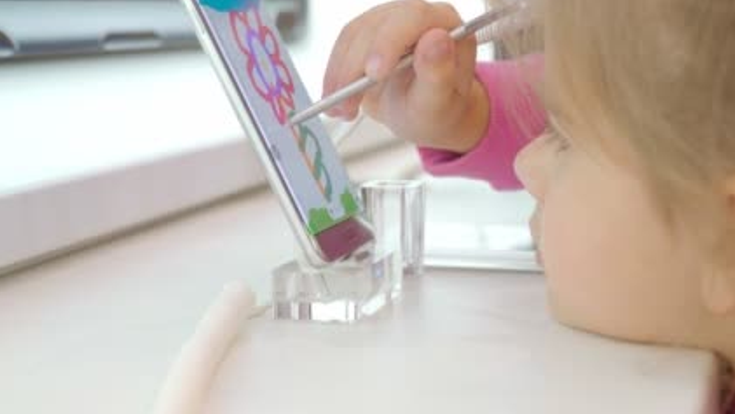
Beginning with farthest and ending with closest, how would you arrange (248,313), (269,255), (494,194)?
(494,194) > (269,255) > (248,313)

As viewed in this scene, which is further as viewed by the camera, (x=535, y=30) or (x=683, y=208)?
(x=535, y=30)

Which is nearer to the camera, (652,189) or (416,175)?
(652,189)

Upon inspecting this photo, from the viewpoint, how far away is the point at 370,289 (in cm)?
55

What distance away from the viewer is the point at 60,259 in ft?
2.23

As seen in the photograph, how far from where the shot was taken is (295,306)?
0.54 meters

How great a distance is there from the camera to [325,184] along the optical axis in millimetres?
582

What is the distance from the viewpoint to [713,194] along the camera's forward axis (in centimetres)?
44

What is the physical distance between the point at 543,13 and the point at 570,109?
0.04 m

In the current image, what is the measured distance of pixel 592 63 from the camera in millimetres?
476

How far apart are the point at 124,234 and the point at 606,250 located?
35 cm

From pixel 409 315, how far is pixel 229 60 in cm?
15

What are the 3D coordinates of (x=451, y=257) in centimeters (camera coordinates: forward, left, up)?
(66, -5, -3)

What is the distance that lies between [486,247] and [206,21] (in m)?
0.23

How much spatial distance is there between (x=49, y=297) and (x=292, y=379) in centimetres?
19

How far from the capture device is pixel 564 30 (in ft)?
1.61

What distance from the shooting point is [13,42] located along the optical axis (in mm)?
830

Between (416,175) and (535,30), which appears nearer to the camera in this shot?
(535,30)

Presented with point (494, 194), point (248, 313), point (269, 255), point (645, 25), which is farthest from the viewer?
point (494, 194)

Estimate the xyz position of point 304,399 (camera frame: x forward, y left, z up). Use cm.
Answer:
(44, 2, -7)

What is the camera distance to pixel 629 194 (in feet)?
1.61

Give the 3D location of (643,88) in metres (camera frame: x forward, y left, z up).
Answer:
(0.45, -0.11, 0.05)

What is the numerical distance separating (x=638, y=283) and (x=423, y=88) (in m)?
0.23
